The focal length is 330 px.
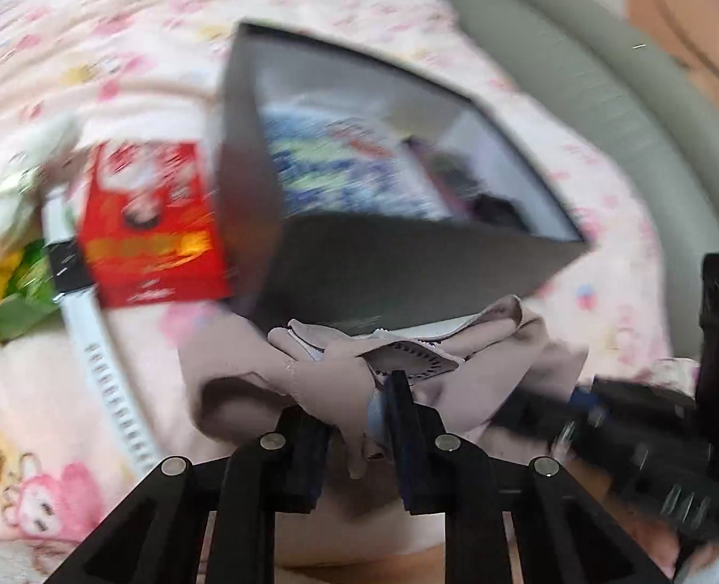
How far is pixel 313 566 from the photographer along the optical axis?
0.123 m

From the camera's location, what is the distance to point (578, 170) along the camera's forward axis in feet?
1.431

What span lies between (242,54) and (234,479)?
0.224m

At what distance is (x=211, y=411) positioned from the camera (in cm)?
9.7

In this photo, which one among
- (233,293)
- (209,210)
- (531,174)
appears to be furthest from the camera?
(531,174)

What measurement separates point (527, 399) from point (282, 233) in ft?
0.348

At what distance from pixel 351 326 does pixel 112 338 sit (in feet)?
0.442

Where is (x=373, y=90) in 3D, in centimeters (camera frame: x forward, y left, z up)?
(29.8, -1.5, 21.1)

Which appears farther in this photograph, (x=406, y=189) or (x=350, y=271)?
(x=406, y=189)

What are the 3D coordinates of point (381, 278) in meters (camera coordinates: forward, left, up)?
(0.153, -0.010, 0.006)

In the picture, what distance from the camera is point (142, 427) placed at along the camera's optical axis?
0.373 ft

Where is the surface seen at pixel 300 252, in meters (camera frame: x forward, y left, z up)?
(0.114, 0.021, 0.014)

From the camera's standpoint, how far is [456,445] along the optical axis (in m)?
0.073

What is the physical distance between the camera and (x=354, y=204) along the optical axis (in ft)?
0.730

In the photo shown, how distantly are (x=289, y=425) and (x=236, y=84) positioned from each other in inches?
7.59

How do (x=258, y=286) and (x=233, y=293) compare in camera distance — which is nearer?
(x=258, y=286)

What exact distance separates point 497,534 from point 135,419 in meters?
0.144

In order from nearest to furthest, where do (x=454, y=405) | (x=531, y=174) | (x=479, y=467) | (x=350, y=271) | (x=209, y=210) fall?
(x=479, y=467), (x=454, y=405), (x=350, y=271), (x=209, y=210), (x=531, y=174)

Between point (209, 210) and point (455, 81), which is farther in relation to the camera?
point (455, 81)

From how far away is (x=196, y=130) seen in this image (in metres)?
0.233

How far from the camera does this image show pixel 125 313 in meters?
0.136

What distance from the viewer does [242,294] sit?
0.148 m

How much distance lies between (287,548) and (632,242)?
1.899ft
